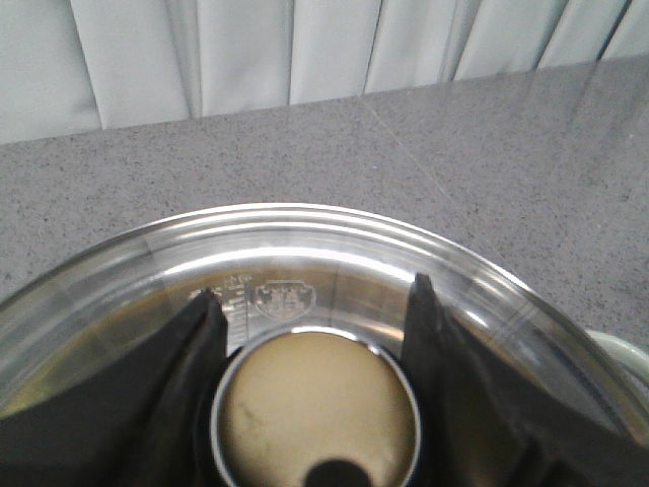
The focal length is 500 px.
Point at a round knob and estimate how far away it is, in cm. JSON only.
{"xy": [319, 411], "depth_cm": 9.4}
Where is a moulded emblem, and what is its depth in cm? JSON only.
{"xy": [282, 300], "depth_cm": 21.8}
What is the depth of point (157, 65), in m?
0.451
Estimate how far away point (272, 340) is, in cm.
10.6
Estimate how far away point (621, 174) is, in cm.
51.0
